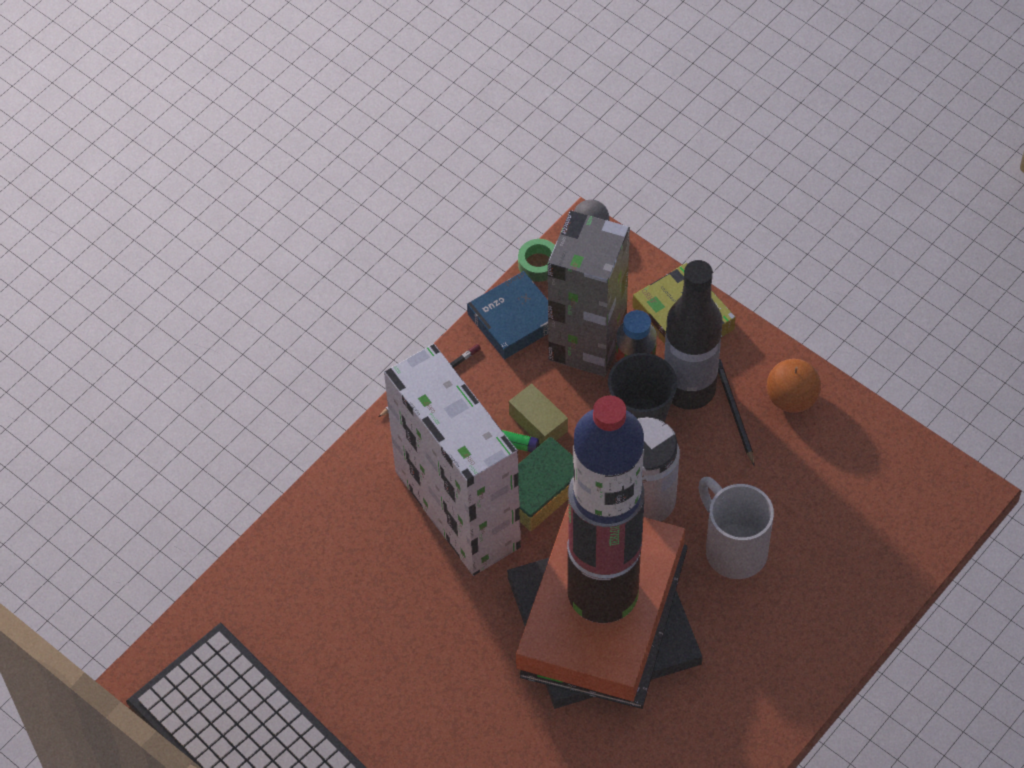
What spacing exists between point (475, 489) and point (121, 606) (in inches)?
45.14

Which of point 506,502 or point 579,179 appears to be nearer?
point 506,502

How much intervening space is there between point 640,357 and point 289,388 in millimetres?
1087

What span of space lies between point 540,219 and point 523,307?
1.05 meters

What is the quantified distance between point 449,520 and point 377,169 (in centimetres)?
136.8

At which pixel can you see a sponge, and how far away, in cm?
(544, 482), 276.8 cm

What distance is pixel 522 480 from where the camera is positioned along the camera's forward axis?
9.086 ft

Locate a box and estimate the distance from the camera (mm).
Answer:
(587,292), 2746 mm

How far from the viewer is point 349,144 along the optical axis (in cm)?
401.8

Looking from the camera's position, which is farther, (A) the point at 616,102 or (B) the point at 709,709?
(A) the point at 616,102

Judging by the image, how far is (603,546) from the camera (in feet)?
8.19

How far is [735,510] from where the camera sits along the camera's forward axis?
2747 millimetres

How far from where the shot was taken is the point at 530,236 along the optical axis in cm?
392.0

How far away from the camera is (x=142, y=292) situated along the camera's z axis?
12.728 ft

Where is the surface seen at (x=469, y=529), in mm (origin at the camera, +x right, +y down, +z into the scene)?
(-44, 151, 2663)

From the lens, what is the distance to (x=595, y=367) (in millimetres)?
2869

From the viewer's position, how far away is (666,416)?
2821 millimetres

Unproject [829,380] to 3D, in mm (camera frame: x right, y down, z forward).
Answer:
(356, -4, 2872)

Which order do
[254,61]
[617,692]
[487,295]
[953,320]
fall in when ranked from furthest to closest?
[254,61], [953,320], [487,295], [617,692]
